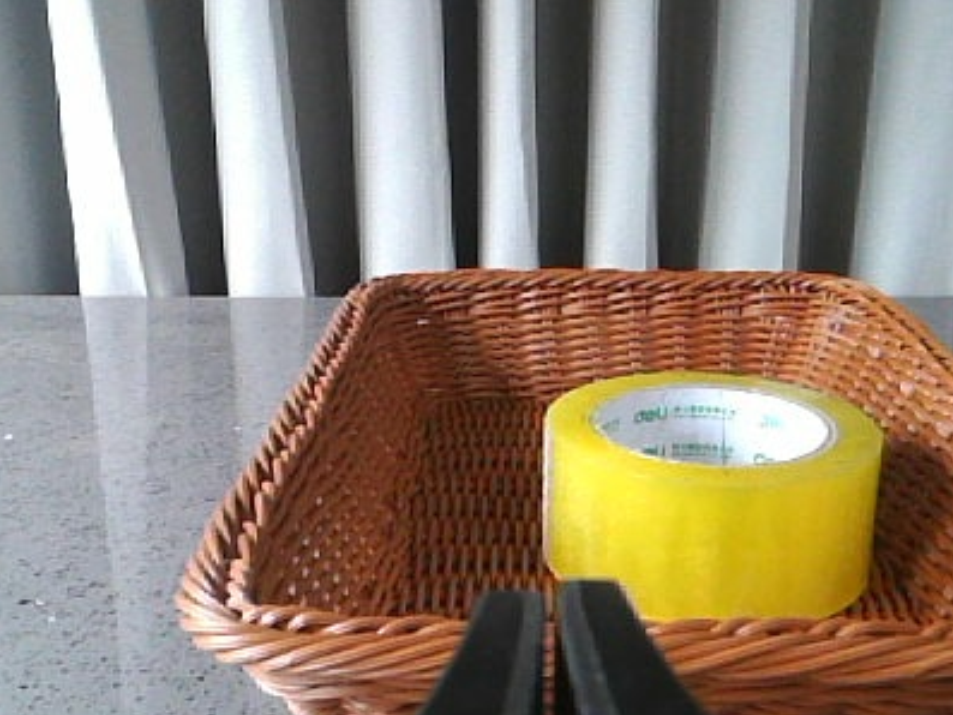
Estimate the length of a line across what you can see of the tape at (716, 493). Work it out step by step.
Actual size ≈ 10.5 cm
Edge pixels: (543, 495), (874, 495)
Size in pixels = 874 - 543 = 331 px
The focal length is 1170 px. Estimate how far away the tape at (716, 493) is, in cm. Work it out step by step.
Distance = focal length * actual size / size in pixels = 1170 * 10.5 / 331 = 37.1 cm
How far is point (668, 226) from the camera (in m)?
0.81
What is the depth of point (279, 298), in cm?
78.9
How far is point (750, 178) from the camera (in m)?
0.78
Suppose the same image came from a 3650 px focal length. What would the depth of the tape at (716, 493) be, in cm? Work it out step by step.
Distance = focal length * actual size / size in pixels = 3650 * 10.5 / 331 = 115.8 cm
